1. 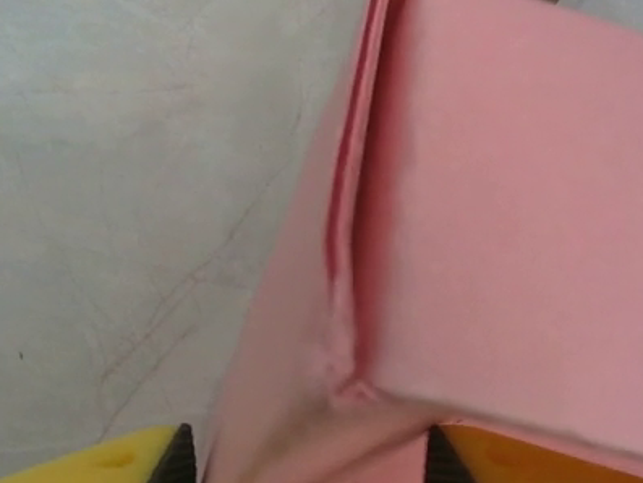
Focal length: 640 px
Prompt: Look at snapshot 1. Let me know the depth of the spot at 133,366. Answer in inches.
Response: 5.2 inches

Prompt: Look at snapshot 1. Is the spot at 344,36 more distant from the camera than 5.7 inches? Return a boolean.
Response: true

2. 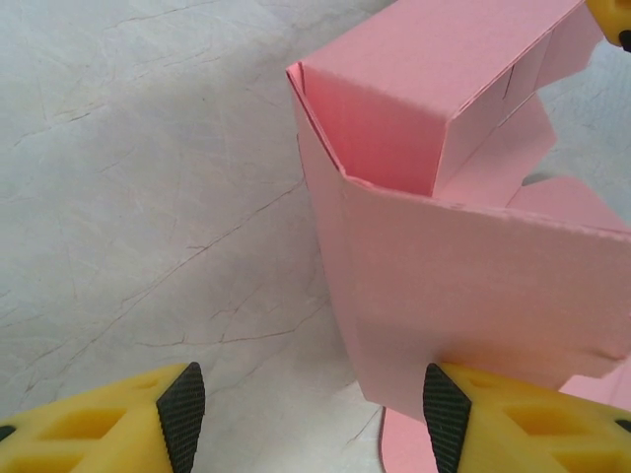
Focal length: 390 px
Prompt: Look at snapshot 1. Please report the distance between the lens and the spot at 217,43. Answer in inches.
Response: 7.1 inches

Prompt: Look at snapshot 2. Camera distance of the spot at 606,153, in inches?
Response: 11.6 inches

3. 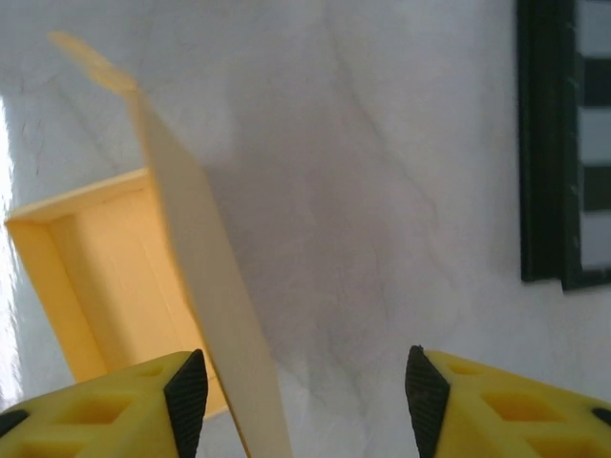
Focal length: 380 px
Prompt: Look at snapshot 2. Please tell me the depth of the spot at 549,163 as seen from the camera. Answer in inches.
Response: 10.5 inches

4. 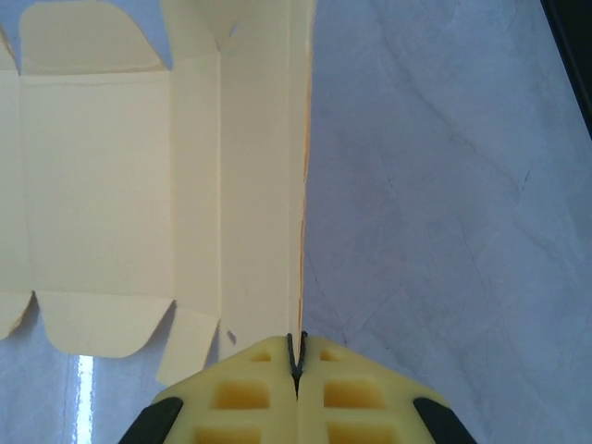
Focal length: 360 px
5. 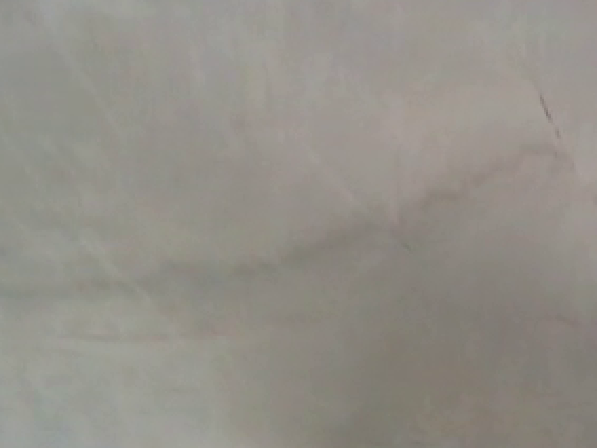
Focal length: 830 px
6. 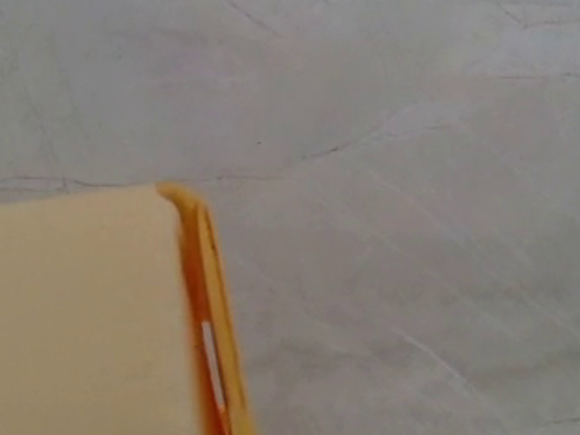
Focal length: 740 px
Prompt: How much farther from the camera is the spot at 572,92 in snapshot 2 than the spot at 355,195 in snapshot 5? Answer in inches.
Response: 3.0 inches

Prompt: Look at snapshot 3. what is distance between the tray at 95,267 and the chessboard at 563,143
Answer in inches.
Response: 13.6 inches

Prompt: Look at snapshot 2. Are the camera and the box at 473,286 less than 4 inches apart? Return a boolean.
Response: true

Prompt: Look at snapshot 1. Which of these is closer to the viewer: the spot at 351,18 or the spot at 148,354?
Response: the spot at 148,354

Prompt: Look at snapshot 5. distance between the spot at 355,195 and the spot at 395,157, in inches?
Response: 0.7 inches

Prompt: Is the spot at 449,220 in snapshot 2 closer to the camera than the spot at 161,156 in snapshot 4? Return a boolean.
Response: true

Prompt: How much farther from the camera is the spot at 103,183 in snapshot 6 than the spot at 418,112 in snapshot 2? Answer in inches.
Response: 3.1 inches

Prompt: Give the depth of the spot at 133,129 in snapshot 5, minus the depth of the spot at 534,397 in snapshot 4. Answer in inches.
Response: -1.8 inches

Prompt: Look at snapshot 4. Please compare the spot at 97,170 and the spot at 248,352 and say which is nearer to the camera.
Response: the spot at 248,352

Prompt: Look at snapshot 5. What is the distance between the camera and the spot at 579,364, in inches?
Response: 11.7 inches

